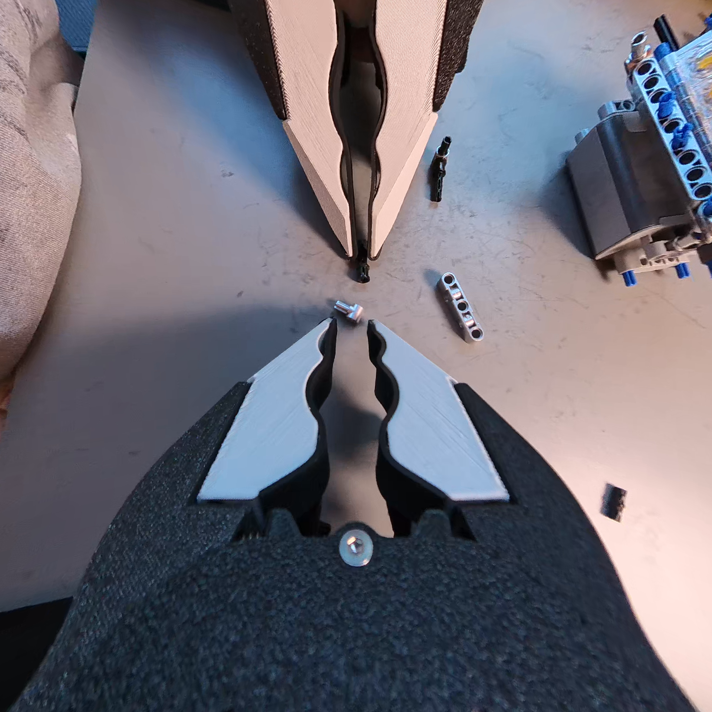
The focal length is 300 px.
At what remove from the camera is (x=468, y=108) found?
186 millimetres

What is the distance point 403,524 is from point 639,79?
0.228 meters

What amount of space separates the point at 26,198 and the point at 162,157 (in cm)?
6.7

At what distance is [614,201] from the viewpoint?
0.500 feet

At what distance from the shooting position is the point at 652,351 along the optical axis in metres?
0.165

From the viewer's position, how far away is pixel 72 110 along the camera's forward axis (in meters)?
0.171

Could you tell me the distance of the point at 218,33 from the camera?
0.607ft

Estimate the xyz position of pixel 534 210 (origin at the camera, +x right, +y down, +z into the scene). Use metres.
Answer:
(0.105, -0.086, 0.176)

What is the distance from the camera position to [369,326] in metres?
0.138

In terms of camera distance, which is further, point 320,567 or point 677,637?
point 677,637

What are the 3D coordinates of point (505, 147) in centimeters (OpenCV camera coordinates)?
(9.1, -12.8, 18.2)

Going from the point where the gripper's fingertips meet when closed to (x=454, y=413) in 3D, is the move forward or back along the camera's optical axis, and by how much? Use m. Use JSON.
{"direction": "back", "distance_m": 0.068}

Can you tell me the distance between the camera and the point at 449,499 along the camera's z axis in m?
0.063

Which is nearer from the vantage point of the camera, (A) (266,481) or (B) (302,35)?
(A) (266,481)

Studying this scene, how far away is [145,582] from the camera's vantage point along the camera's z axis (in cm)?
5.1

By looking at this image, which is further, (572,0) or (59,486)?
(572,0)

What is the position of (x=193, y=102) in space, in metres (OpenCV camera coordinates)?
(-0.096, -0.150, 0.176)

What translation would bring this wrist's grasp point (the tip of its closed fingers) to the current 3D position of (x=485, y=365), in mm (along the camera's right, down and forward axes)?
(69, 19, 7)

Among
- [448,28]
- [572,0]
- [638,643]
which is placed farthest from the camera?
[572,0]

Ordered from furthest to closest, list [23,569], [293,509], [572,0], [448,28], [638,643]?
[572,0] > [23,569] > [448,28] > [293,509] > [638,643]

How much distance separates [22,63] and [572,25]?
1.032 ft

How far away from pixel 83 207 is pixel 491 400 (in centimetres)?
24.2

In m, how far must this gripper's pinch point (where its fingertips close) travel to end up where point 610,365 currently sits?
0.140

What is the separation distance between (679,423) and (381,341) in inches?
6.77

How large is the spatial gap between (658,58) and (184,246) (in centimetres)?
24.3

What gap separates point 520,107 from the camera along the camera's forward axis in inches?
7.39

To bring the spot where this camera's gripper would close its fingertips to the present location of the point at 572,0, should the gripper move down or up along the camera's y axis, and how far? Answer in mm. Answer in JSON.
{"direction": "up", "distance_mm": 228}
